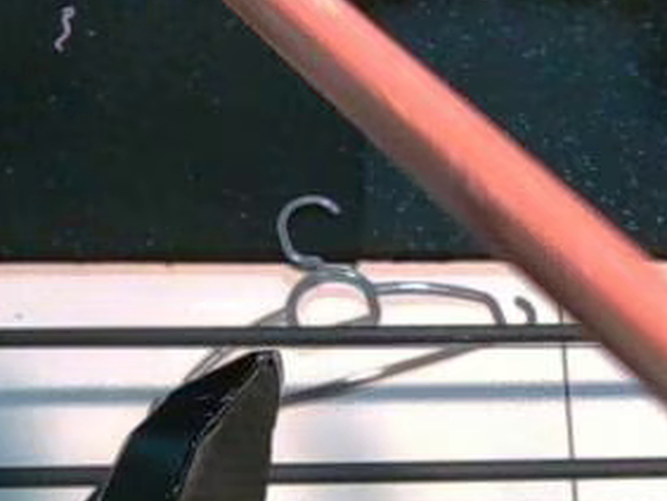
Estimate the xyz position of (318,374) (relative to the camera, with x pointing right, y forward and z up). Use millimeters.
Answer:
(-11, 821, -104)

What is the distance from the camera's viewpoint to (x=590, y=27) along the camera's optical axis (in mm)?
1009

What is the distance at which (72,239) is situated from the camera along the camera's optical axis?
916 mm

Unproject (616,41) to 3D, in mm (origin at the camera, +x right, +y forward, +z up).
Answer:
(305, 998, 229)

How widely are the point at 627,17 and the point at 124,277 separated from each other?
1.945 feet

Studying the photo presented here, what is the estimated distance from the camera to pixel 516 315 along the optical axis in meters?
0.832

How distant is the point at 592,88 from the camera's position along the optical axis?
0.957m

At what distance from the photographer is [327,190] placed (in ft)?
2.985

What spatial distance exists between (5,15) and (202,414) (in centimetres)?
106.4

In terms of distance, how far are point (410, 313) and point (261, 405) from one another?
29.12 inches

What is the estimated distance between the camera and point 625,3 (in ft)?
3.365

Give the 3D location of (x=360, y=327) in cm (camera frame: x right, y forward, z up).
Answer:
(2.4, 80.8, -6.3)

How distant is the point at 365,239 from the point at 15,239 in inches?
12.60

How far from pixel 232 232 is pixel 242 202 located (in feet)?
0.113

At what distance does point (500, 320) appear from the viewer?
0.831 m

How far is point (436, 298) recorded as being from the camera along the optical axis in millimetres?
844

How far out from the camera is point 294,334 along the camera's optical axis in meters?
0.802
